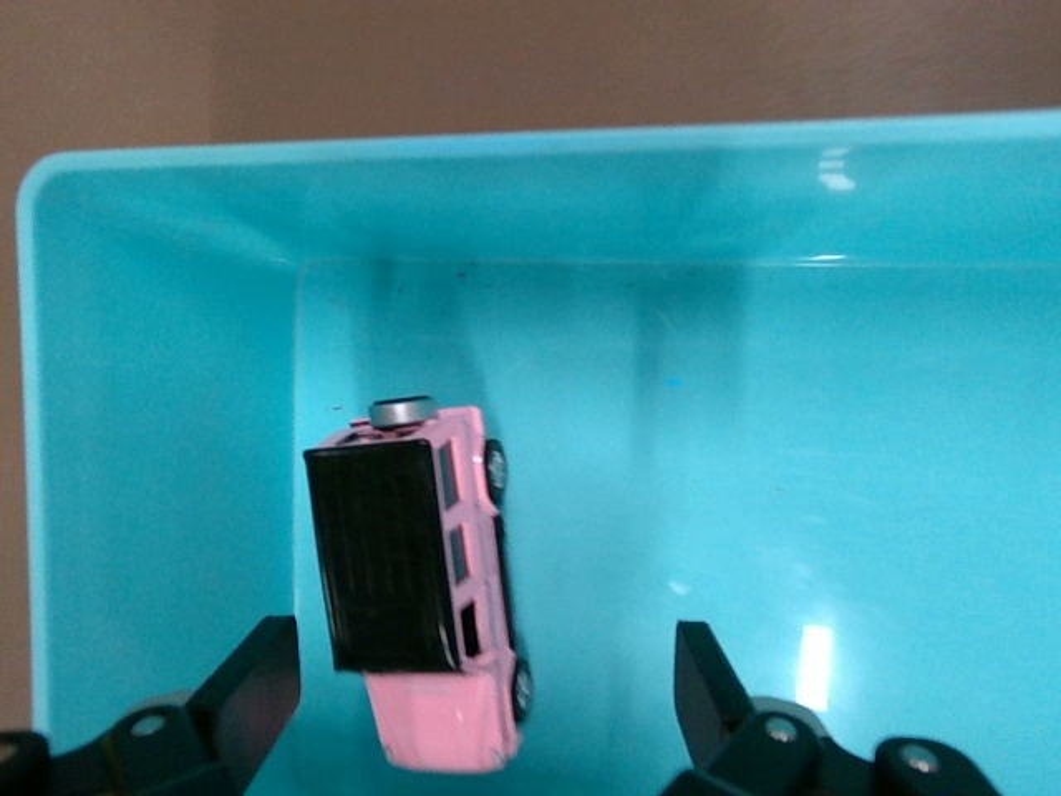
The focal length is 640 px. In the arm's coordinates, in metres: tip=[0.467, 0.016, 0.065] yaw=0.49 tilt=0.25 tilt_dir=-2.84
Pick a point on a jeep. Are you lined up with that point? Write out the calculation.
Jeep: at (421, 584)
Going straight down, the gripper lands at: (549, 552)
Error right in the picture ≈ -0.029 m
Error up in the picture ≈ 0.003 m
Picture right, in the arm's axes = (cos(yaw), sin(yaw)) = (cos(0.49), sin(0.49)) = (0.882, 0.471)
Picture up, in the arm's axes = (-sin(yaw), cos(yaw)) = (-0.471, 0.882)
Move = error right · picture right + error up · picture up = -0.029 · (0.882, 0.471) + 0.003 · (-0.471, 0.882) = (-0.027, -0.011) m
New position = tip + move = (0.467, 0.016) + (-0.027, -0.011) = (0.440, 0.005) m
Length of the move = √((-0.027)² + (-0.011)²) = 0.029 m
Lined up (within 0.02 m)? 0.029 ≥ 0.02, so no
